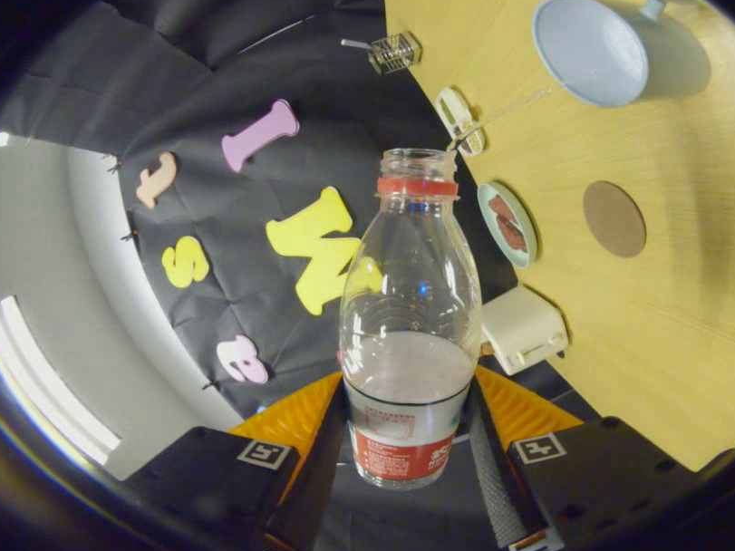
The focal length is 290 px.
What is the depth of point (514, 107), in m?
0.346
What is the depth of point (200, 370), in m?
0.866
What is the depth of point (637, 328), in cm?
28.2
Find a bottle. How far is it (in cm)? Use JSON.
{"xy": [411, 298], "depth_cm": 10.2}
